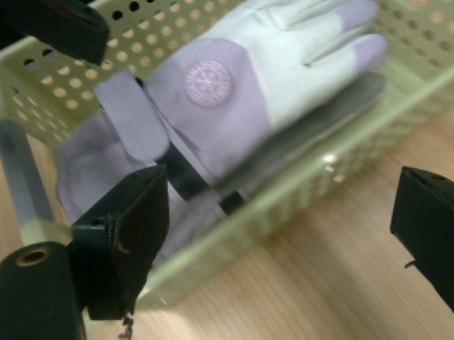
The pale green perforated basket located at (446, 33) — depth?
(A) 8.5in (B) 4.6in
(A) 8.5in
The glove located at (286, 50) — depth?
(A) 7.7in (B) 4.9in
(A) 7.7in
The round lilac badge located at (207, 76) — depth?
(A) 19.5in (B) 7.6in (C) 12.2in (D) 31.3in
(B) 7.6in
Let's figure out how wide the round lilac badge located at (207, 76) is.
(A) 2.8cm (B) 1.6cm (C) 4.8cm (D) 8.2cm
(A) 2.8cm
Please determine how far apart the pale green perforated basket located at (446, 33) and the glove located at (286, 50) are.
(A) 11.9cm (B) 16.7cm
(A) 11.9cm
